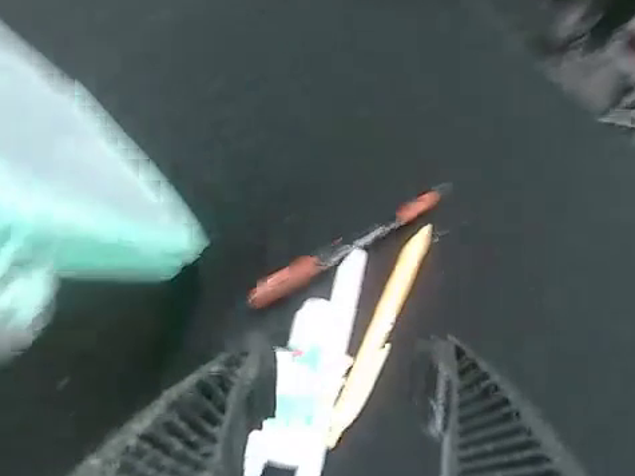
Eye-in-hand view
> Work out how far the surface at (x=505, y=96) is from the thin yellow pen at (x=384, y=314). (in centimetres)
Around 19.4 centimetres.
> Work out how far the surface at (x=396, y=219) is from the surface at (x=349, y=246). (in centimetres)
Around 3.7 centimetres.
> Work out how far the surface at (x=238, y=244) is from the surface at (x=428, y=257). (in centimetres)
Around 11.8 centimetres.
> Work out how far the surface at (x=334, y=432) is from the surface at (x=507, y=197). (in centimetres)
Around 19.6 centimetres.
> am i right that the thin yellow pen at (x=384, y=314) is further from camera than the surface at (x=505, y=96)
No.
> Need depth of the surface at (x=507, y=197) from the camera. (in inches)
Around 15.9 inches.
